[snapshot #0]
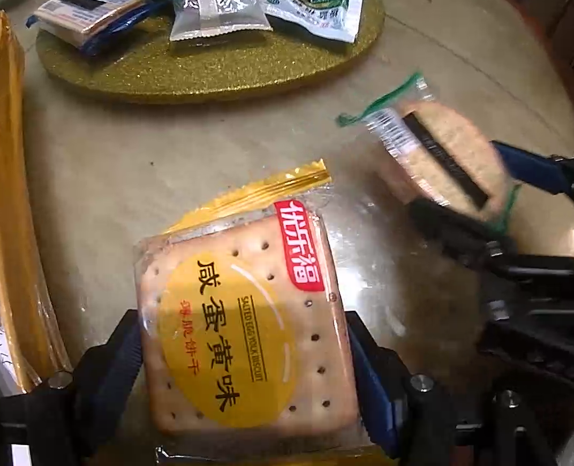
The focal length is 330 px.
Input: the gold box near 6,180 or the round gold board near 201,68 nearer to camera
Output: the gold box
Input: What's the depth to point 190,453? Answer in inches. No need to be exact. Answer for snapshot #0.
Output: 3 inches
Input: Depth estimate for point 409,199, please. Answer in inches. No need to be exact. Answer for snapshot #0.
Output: 6 inches
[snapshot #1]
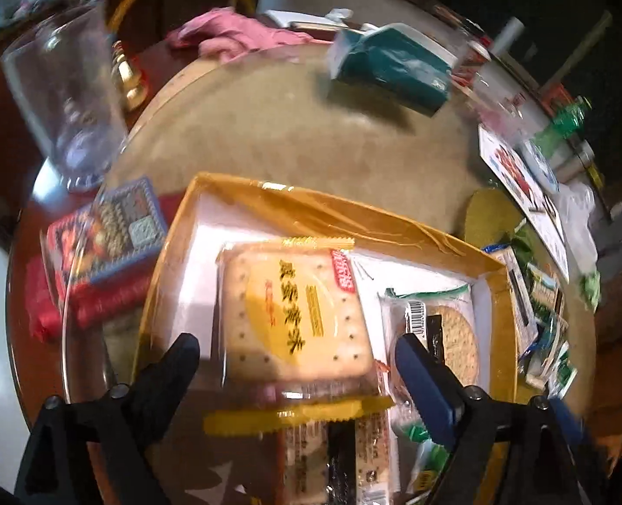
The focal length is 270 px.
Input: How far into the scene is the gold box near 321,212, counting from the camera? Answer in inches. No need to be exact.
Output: 6 inches
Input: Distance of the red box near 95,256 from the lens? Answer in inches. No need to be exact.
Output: 5 inches
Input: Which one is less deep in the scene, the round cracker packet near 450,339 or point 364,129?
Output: the round cracker packet near 450,339
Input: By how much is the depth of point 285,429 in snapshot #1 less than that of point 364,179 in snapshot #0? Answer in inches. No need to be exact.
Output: 4 inches
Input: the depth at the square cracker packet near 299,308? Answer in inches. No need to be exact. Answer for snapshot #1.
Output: 5 inches
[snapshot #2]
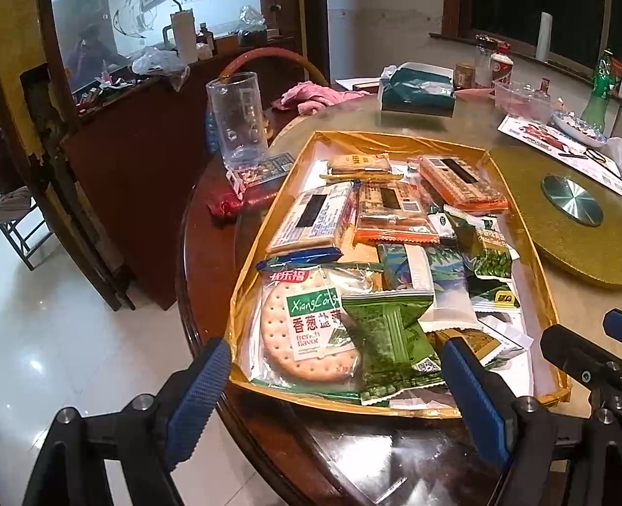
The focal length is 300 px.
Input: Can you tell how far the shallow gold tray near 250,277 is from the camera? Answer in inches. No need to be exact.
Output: 8 inches
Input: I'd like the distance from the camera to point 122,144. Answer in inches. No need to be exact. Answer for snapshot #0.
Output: 7 inches
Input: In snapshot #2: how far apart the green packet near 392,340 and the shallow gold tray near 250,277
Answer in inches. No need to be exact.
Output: 4 inches
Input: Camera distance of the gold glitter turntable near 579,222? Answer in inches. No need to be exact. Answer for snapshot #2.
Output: 11 inches
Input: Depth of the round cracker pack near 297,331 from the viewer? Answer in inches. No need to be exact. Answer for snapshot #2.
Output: 7 inches
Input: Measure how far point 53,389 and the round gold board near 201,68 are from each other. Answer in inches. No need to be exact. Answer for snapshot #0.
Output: 8 inches
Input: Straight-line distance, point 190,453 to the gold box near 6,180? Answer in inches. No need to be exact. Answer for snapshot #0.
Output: 5 inches
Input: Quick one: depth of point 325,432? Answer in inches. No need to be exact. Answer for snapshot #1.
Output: 4 inches
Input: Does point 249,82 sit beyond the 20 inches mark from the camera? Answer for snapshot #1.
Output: nope
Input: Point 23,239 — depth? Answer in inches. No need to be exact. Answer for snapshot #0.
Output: 4 inches
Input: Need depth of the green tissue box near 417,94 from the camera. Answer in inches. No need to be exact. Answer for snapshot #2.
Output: 19 inches
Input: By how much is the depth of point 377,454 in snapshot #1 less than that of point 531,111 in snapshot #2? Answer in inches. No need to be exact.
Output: 16 inches
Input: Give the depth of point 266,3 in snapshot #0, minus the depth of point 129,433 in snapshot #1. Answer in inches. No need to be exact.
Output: 6 inches
